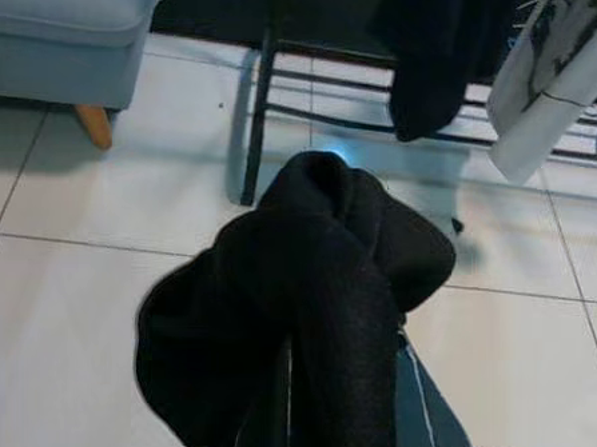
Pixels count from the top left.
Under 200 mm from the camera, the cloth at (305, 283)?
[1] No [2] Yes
[2]
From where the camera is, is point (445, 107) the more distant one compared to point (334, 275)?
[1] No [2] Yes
[2]
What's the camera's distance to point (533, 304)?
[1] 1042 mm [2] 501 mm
[1]
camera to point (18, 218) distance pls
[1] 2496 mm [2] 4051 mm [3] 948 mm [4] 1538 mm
[3]
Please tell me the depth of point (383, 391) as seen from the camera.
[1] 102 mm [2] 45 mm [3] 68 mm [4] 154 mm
[3]
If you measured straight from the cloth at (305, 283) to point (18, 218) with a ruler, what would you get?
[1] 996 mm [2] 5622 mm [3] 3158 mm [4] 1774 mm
[1]
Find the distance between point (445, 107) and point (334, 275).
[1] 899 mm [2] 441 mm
[1]
